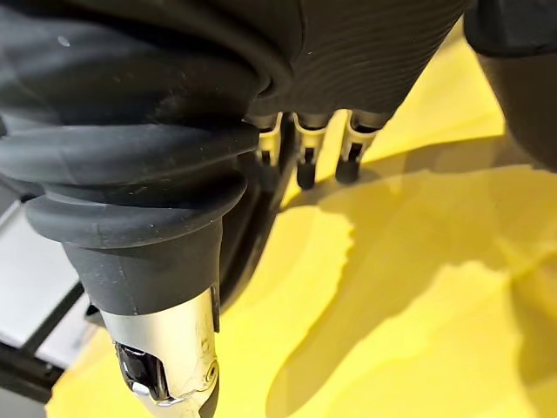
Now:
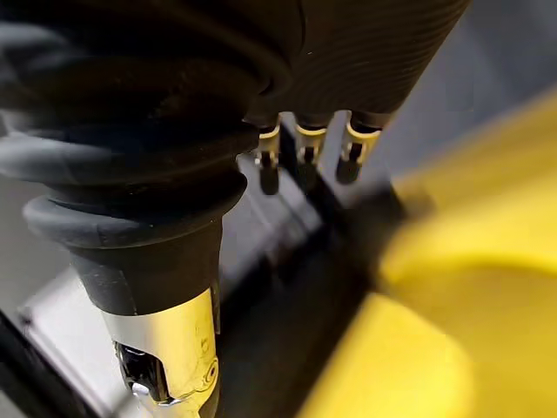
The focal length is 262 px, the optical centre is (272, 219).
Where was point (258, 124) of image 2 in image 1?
on the gripper
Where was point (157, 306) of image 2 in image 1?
on the gripper
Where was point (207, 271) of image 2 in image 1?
on the gripper
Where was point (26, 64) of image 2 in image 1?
on the gripper
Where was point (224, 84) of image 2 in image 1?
on the gripper
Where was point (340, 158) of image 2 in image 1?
on the gripper
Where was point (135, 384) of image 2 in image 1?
on the gripper
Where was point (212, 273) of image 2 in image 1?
on the gripper
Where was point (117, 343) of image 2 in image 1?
on the gripper
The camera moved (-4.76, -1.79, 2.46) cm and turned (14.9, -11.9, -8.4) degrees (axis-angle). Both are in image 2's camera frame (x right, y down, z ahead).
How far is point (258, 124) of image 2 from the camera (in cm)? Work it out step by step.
In image 1: it moves with the camera, so can't triangulate
Estimated depth ≈ 11.8 cm
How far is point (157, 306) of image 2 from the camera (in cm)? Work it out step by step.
In image 1: it moves with the camera, so can't triangulate
Estimated depth ≈ 6.2 cm
